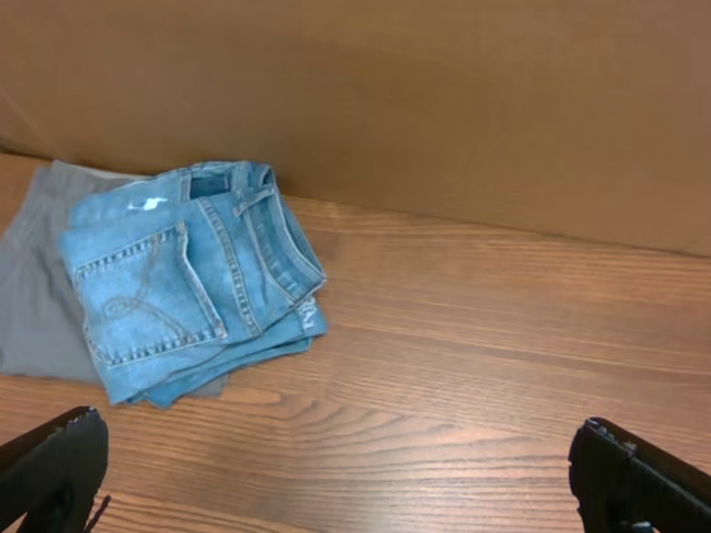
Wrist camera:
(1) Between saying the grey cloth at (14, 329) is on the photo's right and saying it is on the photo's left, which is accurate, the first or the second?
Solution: The second.
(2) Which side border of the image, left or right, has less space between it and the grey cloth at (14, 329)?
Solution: Left.
